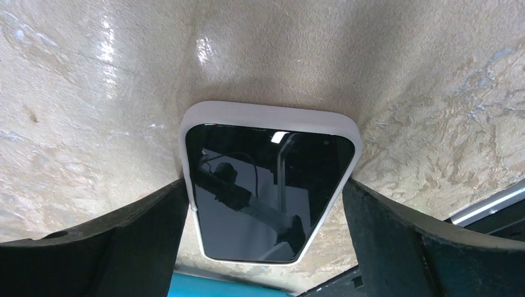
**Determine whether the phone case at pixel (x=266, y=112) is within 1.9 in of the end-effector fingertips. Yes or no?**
no

